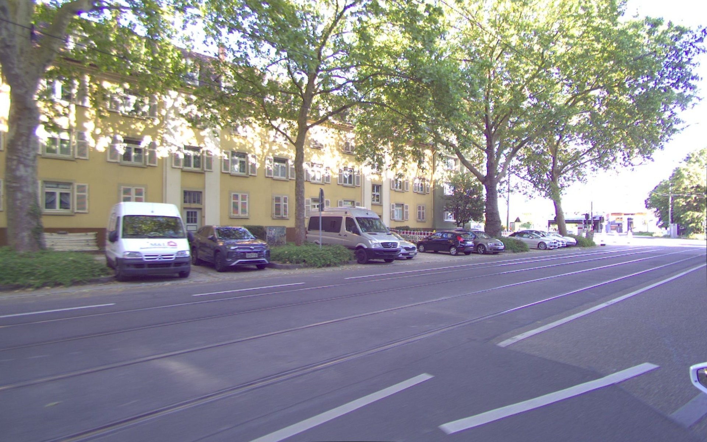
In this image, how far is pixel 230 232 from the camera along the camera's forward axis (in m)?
15.2

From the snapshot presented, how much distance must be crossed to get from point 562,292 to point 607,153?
1393 inches

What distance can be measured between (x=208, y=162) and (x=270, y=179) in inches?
188

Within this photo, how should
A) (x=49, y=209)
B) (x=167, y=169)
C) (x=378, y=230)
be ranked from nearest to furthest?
(x=378, y=230)
(x=49, y=209)
(x=167, y=169)

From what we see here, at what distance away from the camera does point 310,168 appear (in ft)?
101

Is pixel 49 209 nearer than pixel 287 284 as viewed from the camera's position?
No

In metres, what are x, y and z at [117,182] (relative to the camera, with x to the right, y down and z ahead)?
(-14.28, -2.35, 21.67)

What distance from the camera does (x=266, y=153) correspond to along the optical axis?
27848mm

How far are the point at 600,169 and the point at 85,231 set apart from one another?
151 ft

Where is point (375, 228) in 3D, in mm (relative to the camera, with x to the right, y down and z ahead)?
(923, 202, 17084)

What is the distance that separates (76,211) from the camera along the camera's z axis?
20394 mm

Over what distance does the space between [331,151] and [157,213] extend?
21.3 m

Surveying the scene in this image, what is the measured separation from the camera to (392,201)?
36902mm

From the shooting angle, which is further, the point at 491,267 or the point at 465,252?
the point at 465,252

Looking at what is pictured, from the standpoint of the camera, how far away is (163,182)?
916 inches

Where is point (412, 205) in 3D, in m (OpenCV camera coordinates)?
(6.08, -1.85, 39.05)

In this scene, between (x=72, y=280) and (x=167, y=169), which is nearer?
(x=72, y=280)

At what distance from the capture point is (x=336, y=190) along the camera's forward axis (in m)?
32.4

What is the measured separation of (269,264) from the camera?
14451 mm

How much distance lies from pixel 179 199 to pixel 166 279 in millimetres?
14725

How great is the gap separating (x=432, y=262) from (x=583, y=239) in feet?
87.0

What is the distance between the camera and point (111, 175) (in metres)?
21.5

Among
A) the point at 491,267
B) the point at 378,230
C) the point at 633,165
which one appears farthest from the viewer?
the point at 633,165
